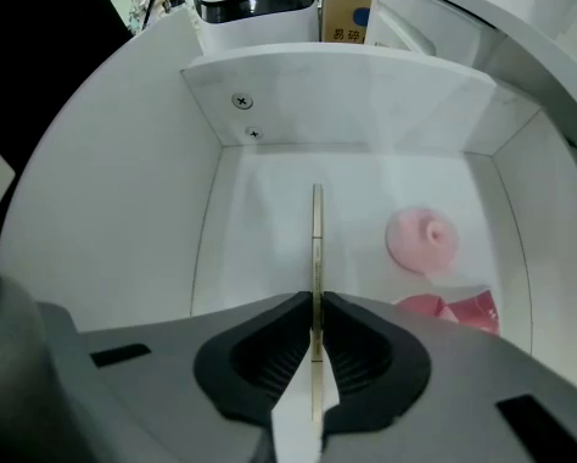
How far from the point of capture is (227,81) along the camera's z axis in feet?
0.31

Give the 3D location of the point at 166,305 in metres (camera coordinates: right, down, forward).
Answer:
(-0.079, 0.049, 0.109)

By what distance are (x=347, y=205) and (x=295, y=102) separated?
0.08 metres

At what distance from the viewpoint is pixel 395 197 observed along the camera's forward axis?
0.13 metres

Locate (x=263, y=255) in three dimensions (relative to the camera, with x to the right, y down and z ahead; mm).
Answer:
(-18, 17, 133)

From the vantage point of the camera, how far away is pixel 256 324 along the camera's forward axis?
7.7cm

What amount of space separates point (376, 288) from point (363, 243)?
0.03m

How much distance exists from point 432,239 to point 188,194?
184 millimetres

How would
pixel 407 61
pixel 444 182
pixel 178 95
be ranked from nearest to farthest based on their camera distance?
pixel 407 61
pixel 178 95
pixel 444 182

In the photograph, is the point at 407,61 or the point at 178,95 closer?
the point at 407,61

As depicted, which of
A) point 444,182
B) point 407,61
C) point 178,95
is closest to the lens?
point 407,61

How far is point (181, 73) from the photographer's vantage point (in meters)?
0.09

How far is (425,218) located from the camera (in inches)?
4.64

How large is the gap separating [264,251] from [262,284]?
0.02 m

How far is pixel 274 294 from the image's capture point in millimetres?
126

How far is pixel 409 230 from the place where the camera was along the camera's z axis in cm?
11.8

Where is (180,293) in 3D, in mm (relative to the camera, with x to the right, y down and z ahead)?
(-76, 44, 122)

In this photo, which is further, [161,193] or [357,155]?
[357,155]

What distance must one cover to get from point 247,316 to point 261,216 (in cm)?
7.5

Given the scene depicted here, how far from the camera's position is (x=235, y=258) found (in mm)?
136

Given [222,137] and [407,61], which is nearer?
[407,61]

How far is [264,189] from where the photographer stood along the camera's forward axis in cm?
14.5
